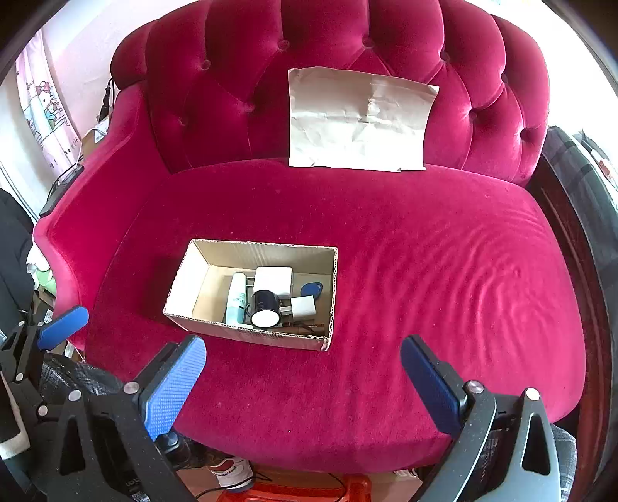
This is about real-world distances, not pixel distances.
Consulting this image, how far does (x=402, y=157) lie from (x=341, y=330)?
1.299 ft

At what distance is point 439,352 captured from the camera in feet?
0.891

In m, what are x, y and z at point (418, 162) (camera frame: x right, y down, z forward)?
(0.254, -0.238, 0.450)

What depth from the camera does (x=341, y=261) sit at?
1.155ft

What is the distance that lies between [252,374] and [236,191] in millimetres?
352

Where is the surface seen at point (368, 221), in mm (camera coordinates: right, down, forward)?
(107, -80, 386)

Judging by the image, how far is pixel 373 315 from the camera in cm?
30.9

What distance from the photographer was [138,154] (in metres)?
0.449

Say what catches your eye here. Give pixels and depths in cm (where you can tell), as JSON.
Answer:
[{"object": "red velvet sofa seat", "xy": [425, 270], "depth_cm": 33.2}, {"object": "open cardboard box", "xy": [185, 284], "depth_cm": 30.4}, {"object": "white charger plug", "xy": [272, 280], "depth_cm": 31.5}, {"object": "red stool", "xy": [309, 490]}, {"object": "small white adapter", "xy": [303, 307], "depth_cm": 28.9}, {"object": "crumpled paper envelope", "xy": [359, 123], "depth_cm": 42.9}]

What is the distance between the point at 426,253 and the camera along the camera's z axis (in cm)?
34.5

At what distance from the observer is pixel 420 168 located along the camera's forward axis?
0.446 meters

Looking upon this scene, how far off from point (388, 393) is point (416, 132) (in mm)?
511

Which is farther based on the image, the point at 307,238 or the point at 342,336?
the point at 307,238

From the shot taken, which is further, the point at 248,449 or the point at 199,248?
the point at 199,248

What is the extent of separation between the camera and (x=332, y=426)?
244 mm

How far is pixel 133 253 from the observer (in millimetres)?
399

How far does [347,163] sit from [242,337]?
398 millimetres

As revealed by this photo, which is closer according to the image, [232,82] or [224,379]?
[224,379]
